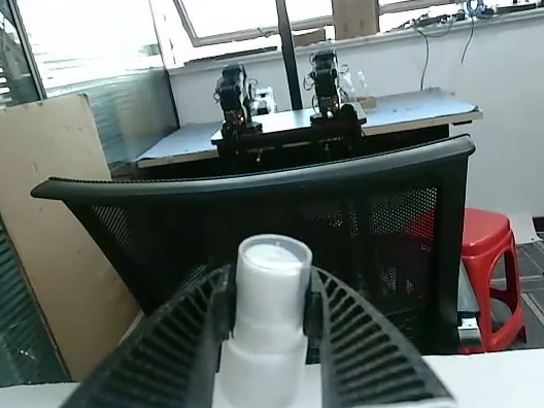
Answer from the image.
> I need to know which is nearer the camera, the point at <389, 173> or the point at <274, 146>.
the point at <389, 173>
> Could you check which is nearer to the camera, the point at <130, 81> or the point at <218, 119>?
the point at <130, 81>
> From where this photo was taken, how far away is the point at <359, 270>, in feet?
2.0 feet
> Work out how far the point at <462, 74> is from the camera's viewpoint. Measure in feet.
6.7 feet
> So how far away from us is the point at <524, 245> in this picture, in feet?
7.0 feet
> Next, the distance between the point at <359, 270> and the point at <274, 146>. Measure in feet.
2.1 feet
